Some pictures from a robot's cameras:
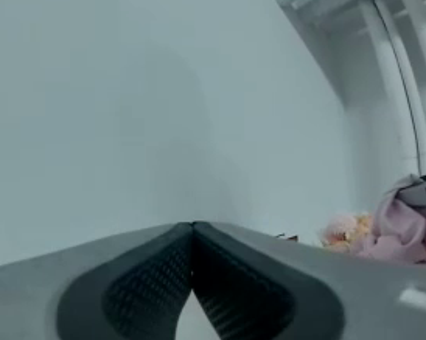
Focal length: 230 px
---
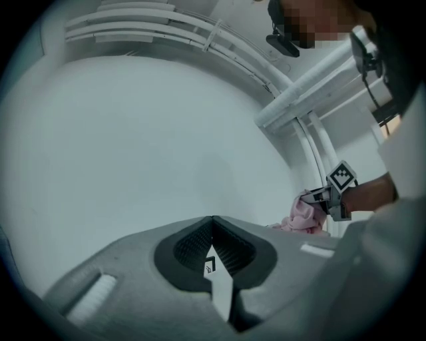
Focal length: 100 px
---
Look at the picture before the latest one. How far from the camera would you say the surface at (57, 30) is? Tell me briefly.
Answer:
Close to 34.7 centimetres.
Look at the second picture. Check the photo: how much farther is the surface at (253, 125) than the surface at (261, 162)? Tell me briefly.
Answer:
15.2 centimetres farther.
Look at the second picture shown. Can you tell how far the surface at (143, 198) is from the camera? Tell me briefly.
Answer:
It's 35.4 centimetres away.
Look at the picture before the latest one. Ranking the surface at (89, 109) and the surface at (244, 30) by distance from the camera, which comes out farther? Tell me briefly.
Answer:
The surface at (244, 30) is more distant.
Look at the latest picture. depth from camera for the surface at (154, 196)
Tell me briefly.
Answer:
The camera is 37.9 centimetres from the surface at (154, 196).
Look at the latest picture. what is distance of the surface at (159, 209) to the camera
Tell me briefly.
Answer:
37.4 centimetres, roughly.
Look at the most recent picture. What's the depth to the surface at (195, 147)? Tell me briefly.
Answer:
The surface at (195, 147) sits about 54.4 centimetres away.
